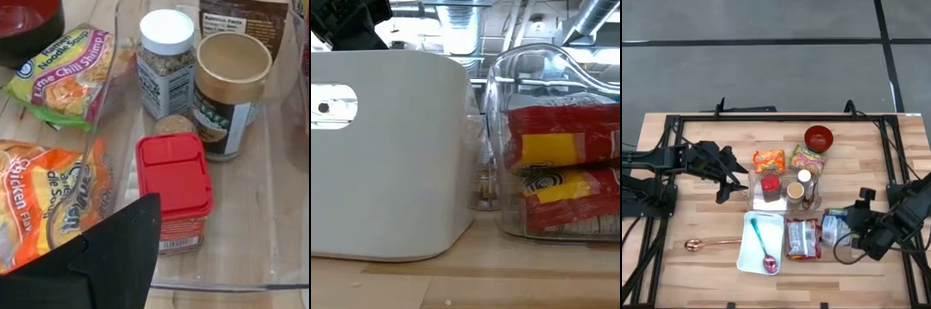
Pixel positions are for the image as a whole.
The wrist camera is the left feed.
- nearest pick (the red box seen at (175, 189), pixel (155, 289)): The red box seen at (175, 189).
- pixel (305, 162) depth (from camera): 12.8 inches.
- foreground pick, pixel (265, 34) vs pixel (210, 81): Pixel (210, 81).
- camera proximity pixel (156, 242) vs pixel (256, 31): Pixel (156, 242).
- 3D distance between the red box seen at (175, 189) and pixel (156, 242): 5.1 inches.
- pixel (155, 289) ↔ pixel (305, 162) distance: 7.6 inches.
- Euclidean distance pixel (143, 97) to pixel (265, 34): 5.4 inches.
